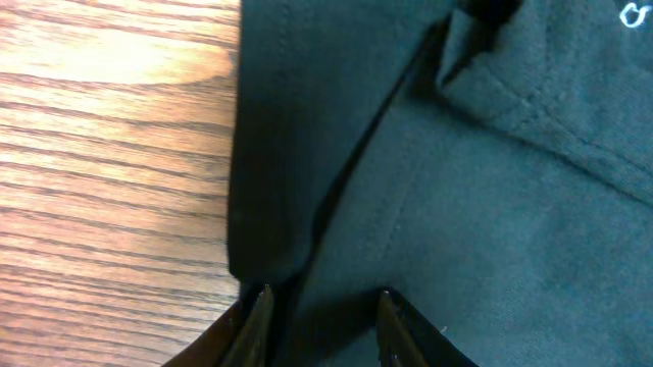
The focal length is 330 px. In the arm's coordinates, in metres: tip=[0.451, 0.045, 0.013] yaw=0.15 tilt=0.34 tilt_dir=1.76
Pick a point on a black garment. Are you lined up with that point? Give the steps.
Black garment: pixel (491, 217)
Spot straight below the gripper: (325, 284)
Gap right in the image ≈ 0.053 m
Gap up in the image ≈ 0.022 m
Image right, in the arm's axes = (cos(yaw), sin(yaw)) = (cos(0.15), sin(0.15)) = (0.989, 0.149)
Image up, in the arm's axes = (-sin(yaw), cos(yaw)) = (-0.149, 0.989)
Move = gap right · image right + gap up · image up = 0.053 · (0.989, 0.149) + 0.022 · (-0.149, 0.989) = (0.049, 0.030) m
Goal = tip + move = (0.451, 0.045) + (0.049, 0.030) = (0.500, 0.075) m
Length of the move = √(0.049² + 0.030²) = 0.057 m
Lined up (within 0.02 m)? 0.057 ≥ 0.02, so no
